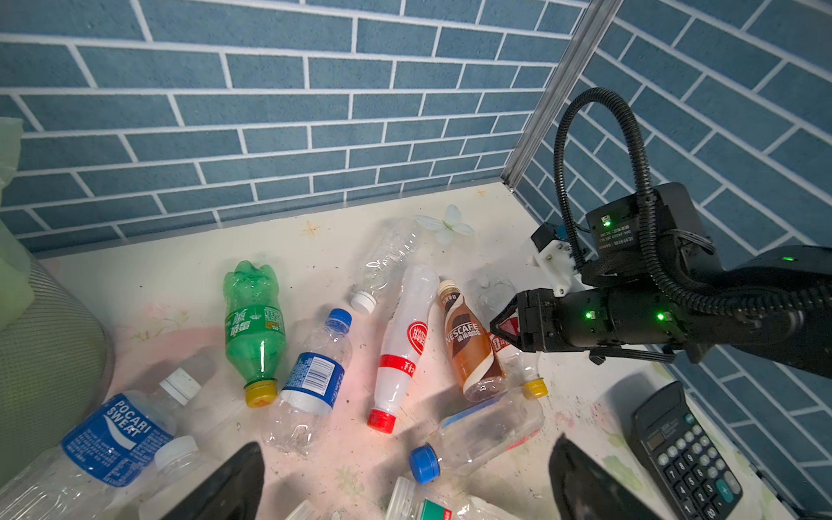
Moving the center of a region of interest from the white red-capped bottle at pixel (403, 345) over to the green bottle at pixel (255, 329), is the horizontal move to the right or left?
Answer: left
If x-coordinates increased from the right edge toward the left edge, would the green bottle at pixel (255, 329) have a higher x-coordinate than the white red-capped bottle at pixel (403, 345)?
Answer: yes
